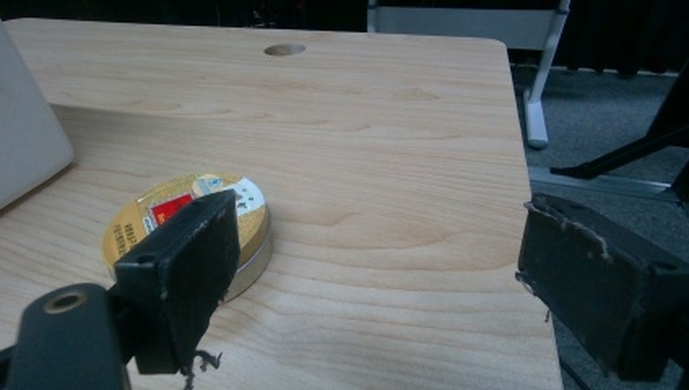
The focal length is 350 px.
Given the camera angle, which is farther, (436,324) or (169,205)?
(169,205)

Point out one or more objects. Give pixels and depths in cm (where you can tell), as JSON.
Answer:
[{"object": "white box wall", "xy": [25, 138], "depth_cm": 19.9}, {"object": "tin", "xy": [153, 220]}]

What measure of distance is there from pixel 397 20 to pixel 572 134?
793 mm

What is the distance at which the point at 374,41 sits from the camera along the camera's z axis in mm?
432

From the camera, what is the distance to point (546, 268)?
3.25 inches

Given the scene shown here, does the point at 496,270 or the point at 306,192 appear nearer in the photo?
the point at 496,270

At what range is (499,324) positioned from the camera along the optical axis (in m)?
0.137

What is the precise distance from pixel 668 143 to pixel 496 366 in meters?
1.168

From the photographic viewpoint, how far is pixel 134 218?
0.158 meters

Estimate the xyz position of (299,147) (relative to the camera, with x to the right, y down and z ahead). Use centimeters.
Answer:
(-3.0, -3.3, 24.4)

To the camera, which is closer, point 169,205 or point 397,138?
point 169,205

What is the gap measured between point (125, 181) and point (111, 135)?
71mm

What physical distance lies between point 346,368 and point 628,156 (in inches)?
47.52

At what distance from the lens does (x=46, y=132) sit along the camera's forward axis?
0.210 m

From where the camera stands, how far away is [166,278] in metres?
0.061

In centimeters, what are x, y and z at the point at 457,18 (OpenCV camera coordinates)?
(41.5, -64.2, 128.3)

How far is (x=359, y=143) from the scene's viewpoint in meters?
0.244

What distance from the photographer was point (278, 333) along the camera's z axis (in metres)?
0.137
